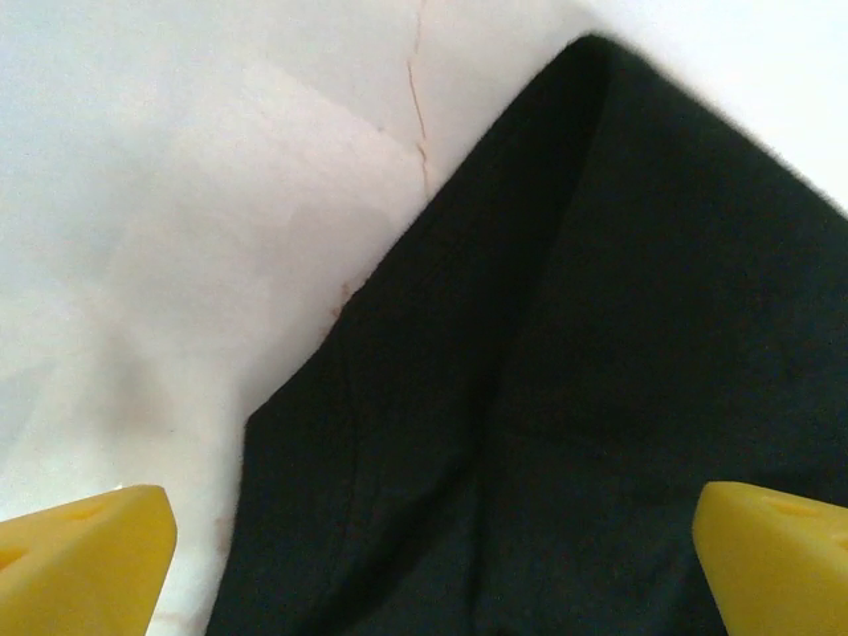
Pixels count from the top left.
For the gripper to line up with the black cloth at (602, 330), what vertical move in the end effector's frame is needed (m)? Number only. Count down as positive. -0.016
Do you need to move left to be aligned with the black cloth at (602, 330)? no
Along the approach direction, how far is the black cloth at (602, 330) past the fingertips (m)? Number only. 0.040
